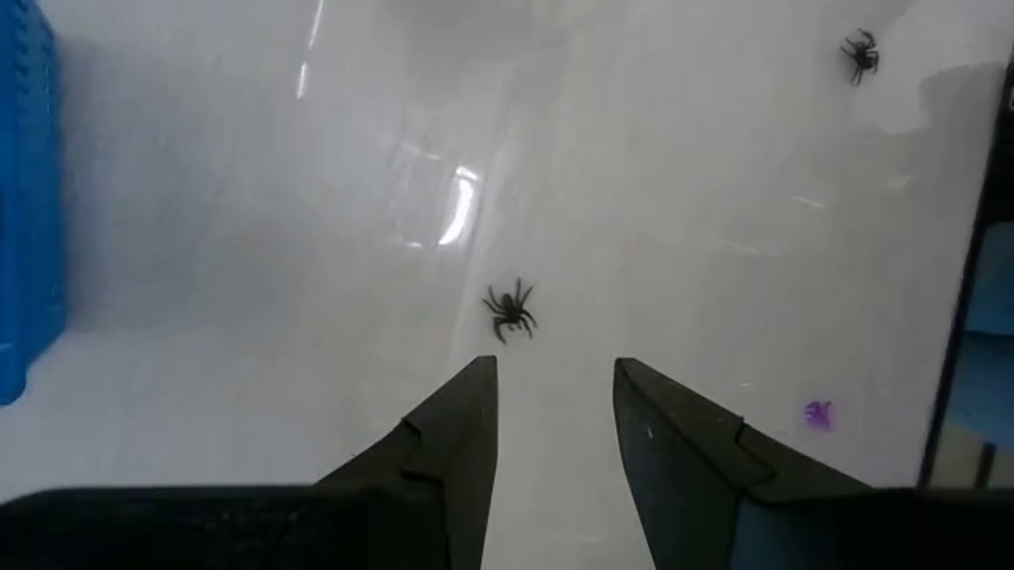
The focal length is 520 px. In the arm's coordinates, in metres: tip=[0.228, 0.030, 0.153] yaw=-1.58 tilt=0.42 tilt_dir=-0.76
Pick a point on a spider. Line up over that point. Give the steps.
Spider: pixel (512, 315)
Going straight down, the gripper lands at: (441, 314)
Gap right in the image ≈ 0.038 m
Gap up in the image ≈ -0.002 m
Image right, in the arm's axes = (cos(yaw), sin(yaw)) = (cos(-1.58), sin(-1.58)) = (-0.009, -1.000)
Image up, in the arm's axes = (-sin(yaw), cos(yaw)) = (1.000, -0.009)
Move = gap right * image right + gap up * image up = 0.038 * (-0.009, -1.000) + (-0.002) * (1.000, -0.009) = (-0.002, -0.038) m
Goal = tip + move = (0.228, 0.030) + (-0.002, -0.038) = (0.226, -0.008) m
Length of the move = sqrt((-0.002)^2 + (-0.038)^2) = 0.038 m
Lined up before the move (within 0.02 m)? 0.038 >= 0.02, so no
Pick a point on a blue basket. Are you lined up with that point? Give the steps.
Blue basket: pixel (34, 300)
Going straight down, the gripper lands at: (441, 314)
Gap right in the image ≈ -0.149 m
Gap up in the image ≈ 0.015 m
Image right, in the arm's axes = (cos(yaw), sin(yaw)) = (cos(-1.58), sin(-1.58)) = (-0.009, -1.000)
Image up, in the arm's axes = (-sin(yaw), cos(yaw)) = (1.000, -0.009)
Move = gap right * image right + gap up * image up = -0.149 * (-0.009, -1.000) + 0.015 * (1.000, -0.009) = (0.016, 0.149) m
Goal = tip + move = (0.228, 0.030) + (0.016, 0.149) = (0.244, 0.179) m
Length of the move = sqrt(0.016^2 + 0.149^2) = 0.150 m
Lined up (within 0.02 m)? 0.150 >= 0.02, so no
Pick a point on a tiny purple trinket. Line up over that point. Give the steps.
Tiny purple trinket: pixel (818, 409)
Going straight down, the gripper lands at: (441, 314)
Gap right in the image ≈ 0.259 m
Gap up in the image ≈ -0.075 m
Image right, in the arm's axes = (cos(yaw), sin(yaw)) = (cos(-1.58), sin(-1.58)) = (-0.009, -1.000)
Image up, in the arm's axes = (-sin(yaw), cos(yaw)) = (1.000, -0.009)
Move = gap right * image right + gap up * image up = 0.259 * (-0.009, -1.000) + (-0.075) * (1.000, -0.009) = (-0.077, -0.258) m
Goal = tip + move = (0.228, 0.030) + (-0.077, -0.258) = (0.151, -0.228) m
Length of the move = sqrt((-0.077)^2 + (-0.258)^2) = 0.269 m
Lined up before the move (within 0.02 m)? 0.269 >= 0.02, so no
